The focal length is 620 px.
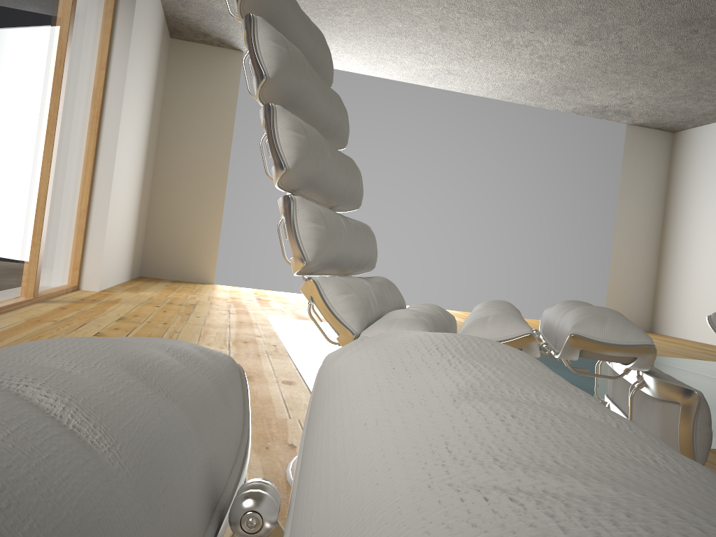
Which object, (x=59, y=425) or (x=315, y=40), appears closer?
(x=59, y=425)

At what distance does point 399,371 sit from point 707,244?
7635 millimetres

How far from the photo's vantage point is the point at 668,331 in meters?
7.24

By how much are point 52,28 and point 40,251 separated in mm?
1120

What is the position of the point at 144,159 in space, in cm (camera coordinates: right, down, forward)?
(-192, -82, 558)

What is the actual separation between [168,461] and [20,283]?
3.23 m

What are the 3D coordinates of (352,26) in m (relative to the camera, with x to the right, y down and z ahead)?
(-0.05, -1.95, 5.42)

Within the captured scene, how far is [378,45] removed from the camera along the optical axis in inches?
229

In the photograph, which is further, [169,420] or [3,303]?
[3,303]

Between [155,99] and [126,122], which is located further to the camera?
[155,99]

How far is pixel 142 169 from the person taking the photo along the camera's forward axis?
218 inches

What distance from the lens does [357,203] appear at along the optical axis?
1516 mm

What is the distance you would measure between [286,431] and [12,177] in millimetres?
2001

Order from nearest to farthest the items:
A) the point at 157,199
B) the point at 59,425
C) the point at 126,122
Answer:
the point at 59,425 < the point at 126,122 < the point at 157,199

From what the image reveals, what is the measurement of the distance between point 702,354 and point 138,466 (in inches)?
232

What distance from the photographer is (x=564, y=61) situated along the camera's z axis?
18.4ft

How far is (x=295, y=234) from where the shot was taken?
3.33ft

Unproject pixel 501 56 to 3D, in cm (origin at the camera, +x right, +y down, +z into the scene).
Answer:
(132, -178, 570)

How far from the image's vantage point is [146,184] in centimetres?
593

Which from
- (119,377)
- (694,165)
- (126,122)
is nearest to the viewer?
(119,377)

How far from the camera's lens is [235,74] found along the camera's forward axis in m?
6.46

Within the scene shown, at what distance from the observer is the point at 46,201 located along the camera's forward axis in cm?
321

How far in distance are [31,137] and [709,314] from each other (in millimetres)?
6628
